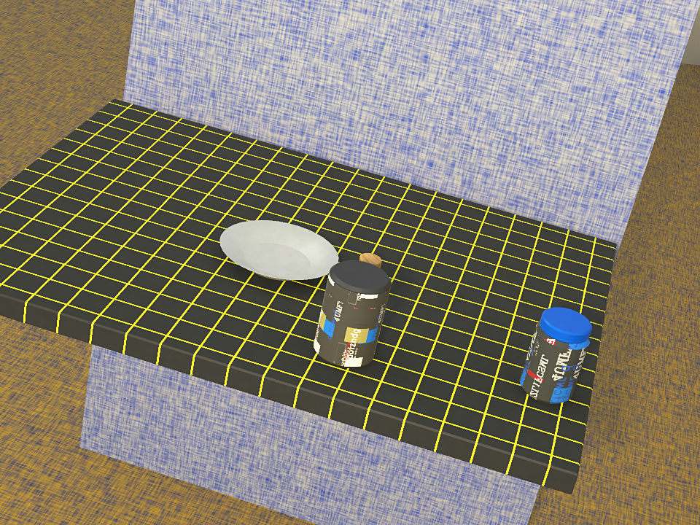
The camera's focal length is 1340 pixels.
- Tell me if the can seen at 351,313 is farther away than the plate seen at 278,250. Reply YES or NO.
- NO
- the jar seen at 555,355 or the point at 215,103 nearer to camera
- The jar seen at 555,355
- What's the 3D distance the can seen at 351,313 to the jar seen at 555,355?
- 0.25 metres
